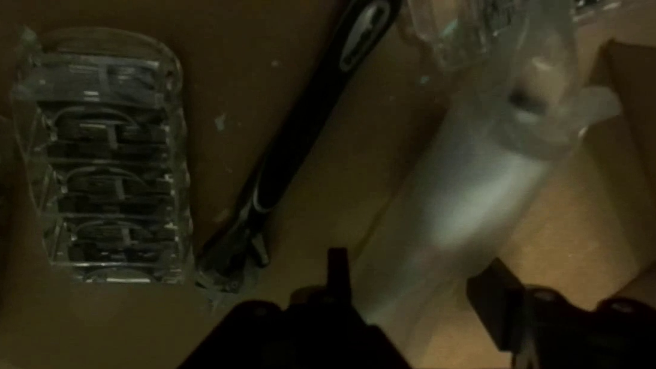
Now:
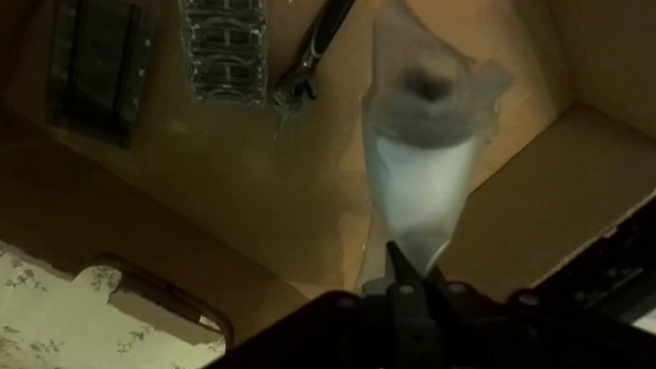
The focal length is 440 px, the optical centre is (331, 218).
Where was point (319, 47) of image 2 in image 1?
[266, 199]
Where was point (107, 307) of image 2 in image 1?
out of view
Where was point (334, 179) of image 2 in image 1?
out of view
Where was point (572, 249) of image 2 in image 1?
out of view
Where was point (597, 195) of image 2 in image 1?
out of view
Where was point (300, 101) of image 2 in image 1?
[239, 276]
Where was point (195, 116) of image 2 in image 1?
[85, 292]
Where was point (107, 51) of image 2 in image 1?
out of view
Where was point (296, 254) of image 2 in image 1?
out of view
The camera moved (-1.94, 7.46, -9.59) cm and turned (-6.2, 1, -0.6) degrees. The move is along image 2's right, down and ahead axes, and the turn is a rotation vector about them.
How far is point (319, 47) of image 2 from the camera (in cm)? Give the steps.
In image 1: (266, 199)
Lens distortion: small
Corrected for the turn = (266, 199) rotated by (6.2, -1, 0.6) degrees = (258, 150)
Shift in y = 150 - 47 = 103 px
Pixels from centre = 150 - 218 = -68 px
Depth = (focal length · move down - pixels from centre · move ahead) / shift = (440 · 7.46 - (-68) · (-9.59)) / 103 = (3282.4 - 652.12) / 103 = 2630.28 / 103 = 25.5 cm
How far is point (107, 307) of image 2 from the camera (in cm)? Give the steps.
In image 1: out of view, so can't triangulate
Estimated depth ≈ 34.8 cm
